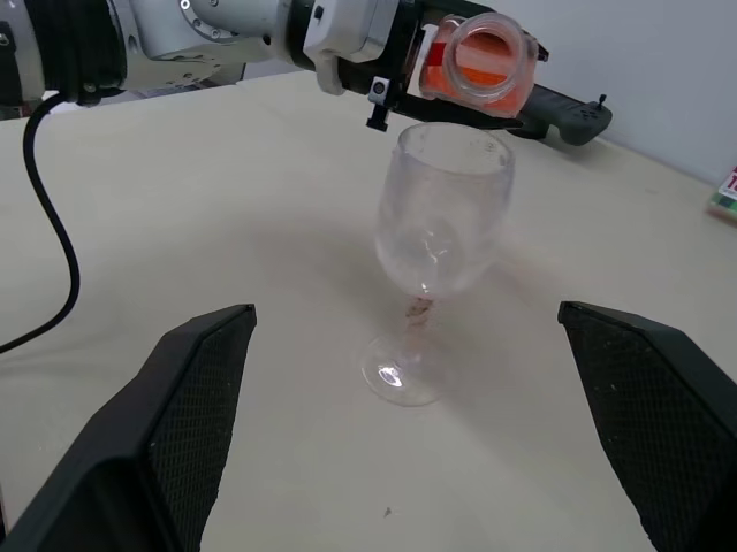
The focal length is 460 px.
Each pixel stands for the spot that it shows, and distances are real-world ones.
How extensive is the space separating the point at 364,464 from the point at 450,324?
0.447ft

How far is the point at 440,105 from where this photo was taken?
26.3 cm

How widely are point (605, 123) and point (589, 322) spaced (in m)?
0.61

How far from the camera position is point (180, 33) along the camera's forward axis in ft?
0.84

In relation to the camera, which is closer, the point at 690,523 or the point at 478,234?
the point at 690,523

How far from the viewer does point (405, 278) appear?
0.25 metres

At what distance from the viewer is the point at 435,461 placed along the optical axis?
273 millimetres

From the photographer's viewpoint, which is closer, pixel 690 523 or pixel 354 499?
pixel 690 523

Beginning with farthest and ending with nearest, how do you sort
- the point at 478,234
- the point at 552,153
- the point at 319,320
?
the point at 552,153, the point at 319,320, the point at 478,234

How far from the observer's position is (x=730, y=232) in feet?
1.69

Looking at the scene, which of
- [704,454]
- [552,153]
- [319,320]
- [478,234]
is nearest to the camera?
[704,454]

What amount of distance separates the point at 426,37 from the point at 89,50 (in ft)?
0.61

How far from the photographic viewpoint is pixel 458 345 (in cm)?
34.5

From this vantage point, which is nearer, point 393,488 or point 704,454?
point 704,454

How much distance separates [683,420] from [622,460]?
1.9 centimetres

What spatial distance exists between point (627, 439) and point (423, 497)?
0.20 meters

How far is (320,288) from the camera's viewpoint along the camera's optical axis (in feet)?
1.25

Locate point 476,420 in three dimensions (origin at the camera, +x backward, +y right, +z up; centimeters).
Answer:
(-29.8, 7.5, -9.6)

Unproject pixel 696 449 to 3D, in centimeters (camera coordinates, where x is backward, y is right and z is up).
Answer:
(-6.2, 4.7, -2.4)

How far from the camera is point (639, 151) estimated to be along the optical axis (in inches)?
25.61

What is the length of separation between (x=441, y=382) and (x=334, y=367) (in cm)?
7.6

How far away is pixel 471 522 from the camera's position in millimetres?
247

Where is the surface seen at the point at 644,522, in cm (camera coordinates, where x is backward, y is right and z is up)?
(-7.3, 4.6, -4.1)
